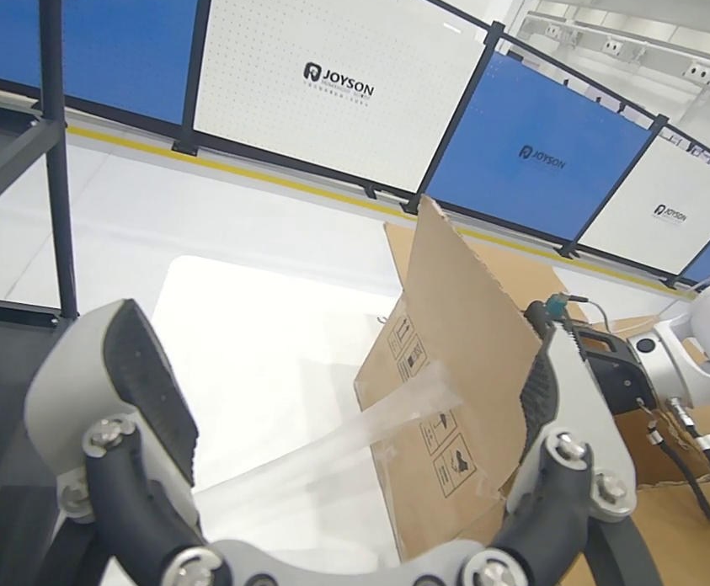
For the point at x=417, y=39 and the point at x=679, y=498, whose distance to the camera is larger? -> the point at x=417, y=39
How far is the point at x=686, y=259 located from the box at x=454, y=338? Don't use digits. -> fourteen feet
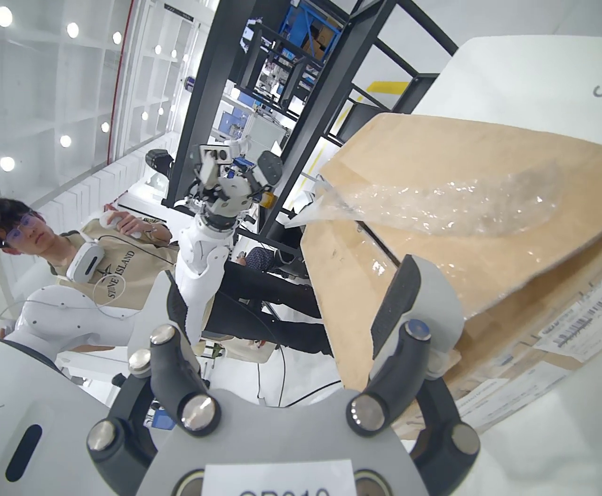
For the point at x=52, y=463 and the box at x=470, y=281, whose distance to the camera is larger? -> the point at x=52, y=463
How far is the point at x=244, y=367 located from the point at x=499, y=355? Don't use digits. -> six feet
